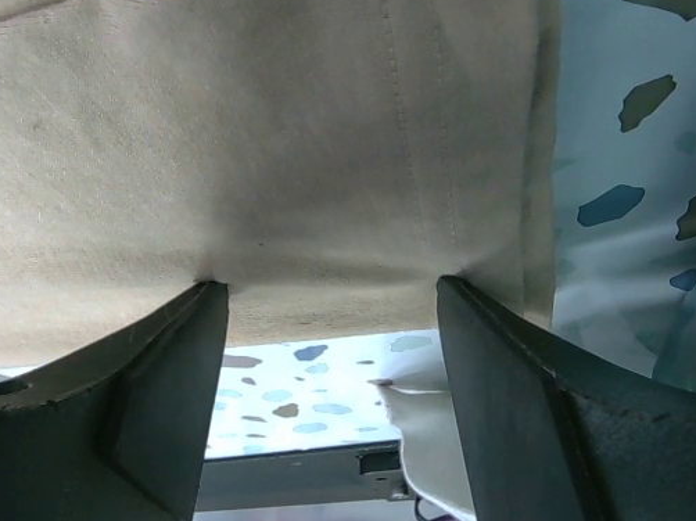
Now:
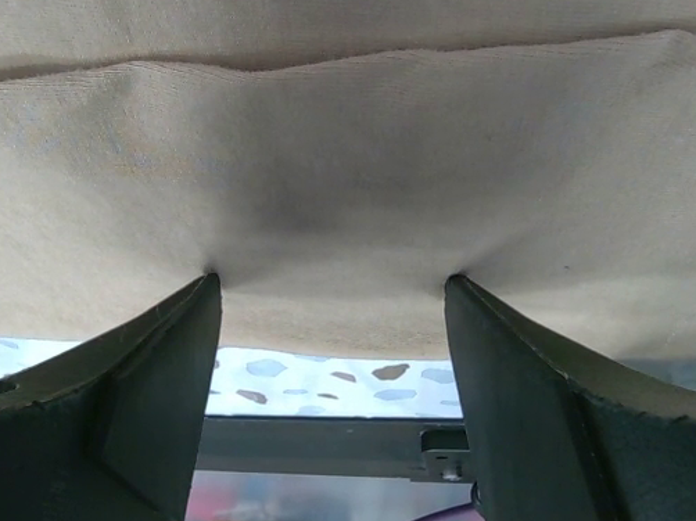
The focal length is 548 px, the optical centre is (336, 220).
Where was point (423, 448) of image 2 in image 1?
[361, 472]
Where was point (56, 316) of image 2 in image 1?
out of view
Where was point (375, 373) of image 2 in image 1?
[275, 413]
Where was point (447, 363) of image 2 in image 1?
[325, 398]
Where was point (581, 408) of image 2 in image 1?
on the gripper
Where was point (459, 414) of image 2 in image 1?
[380, 438]
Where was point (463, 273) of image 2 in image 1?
on the gripper
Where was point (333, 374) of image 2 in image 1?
[243, 418]
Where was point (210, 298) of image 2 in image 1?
on the gripper
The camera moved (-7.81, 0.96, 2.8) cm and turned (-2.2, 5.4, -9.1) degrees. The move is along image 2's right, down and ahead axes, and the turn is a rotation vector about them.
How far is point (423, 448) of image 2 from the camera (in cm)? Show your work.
In image 1: (361, 472)
Lens distortion: small
Without the rotation = (361, 472) rotated by (2.2, -5.4, 9.1) degrees = (272, 445)
Parallax in x = 272 - 423 = -151 px
Pixels from centre = 272 - 336 = -64 px
Depth = (focal length × move right - pixels from centre × move ahead) / parallax = (548 × (-7.81) - (-64) × 2.8) / (-151) = (-4279.88 - (-179.2)) / (-151) = -4100.68 / (-151) = 27.2 cm
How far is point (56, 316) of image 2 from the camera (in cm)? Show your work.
In image 1: out of view, so can't triangulate
Depth by eye ≈ 18.7 cm
